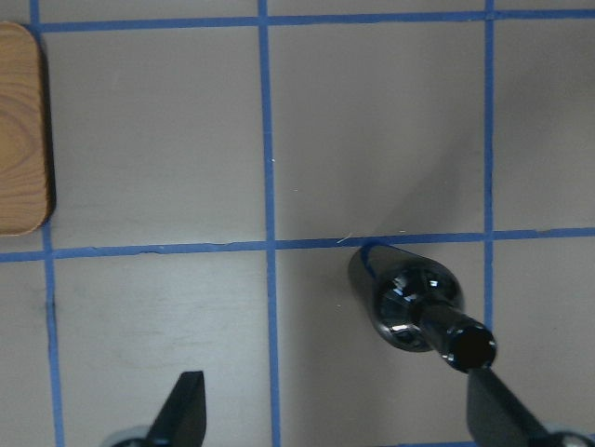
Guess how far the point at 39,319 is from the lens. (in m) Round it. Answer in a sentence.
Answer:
The range from the camera to the point at 39,319 is 0.47 metres.
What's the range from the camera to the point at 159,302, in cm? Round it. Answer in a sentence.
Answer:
Along the camera's viewing axis, the point at 159,302 is 47 centimetres out.
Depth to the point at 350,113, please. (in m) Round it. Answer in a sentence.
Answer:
The camera sees the point at 350,113 at a depth of 0.46 metres.
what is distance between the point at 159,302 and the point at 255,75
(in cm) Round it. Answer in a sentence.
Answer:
In the real scene, the point at 159,302 and the point at 255,75 are separated by 27 centimetres, point to point.
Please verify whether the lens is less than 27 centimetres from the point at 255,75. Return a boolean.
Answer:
False
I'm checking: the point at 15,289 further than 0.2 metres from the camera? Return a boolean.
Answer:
True
